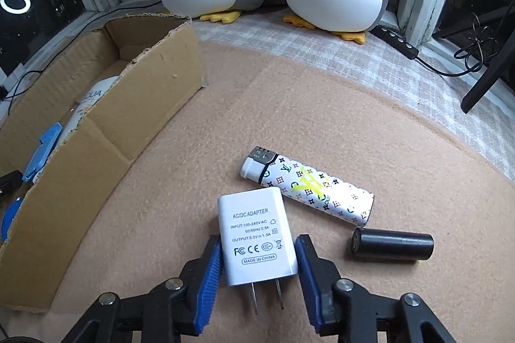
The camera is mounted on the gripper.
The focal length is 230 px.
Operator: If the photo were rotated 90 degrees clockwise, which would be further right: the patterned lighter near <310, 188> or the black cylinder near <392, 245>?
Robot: the patterned lighter
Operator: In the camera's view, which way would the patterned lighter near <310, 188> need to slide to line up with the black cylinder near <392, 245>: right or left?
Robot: right
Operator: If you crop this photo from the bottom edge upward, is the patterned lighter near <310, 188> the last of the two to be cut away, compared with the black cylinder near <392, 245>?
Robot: yes
